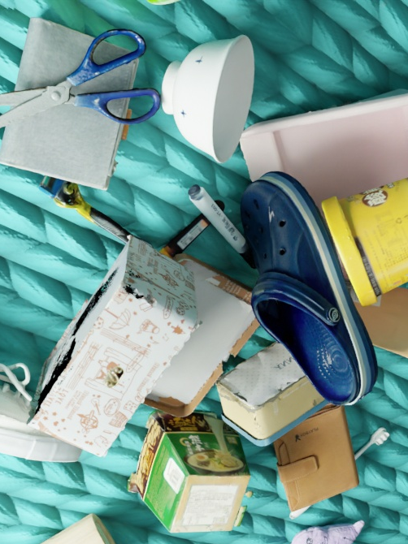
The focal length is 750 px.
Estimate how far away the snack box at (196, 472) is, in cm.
86.6
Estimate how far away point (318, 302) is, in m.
0.718
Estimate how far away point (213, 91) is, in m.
0.668
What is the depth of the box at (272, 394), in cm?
85.8
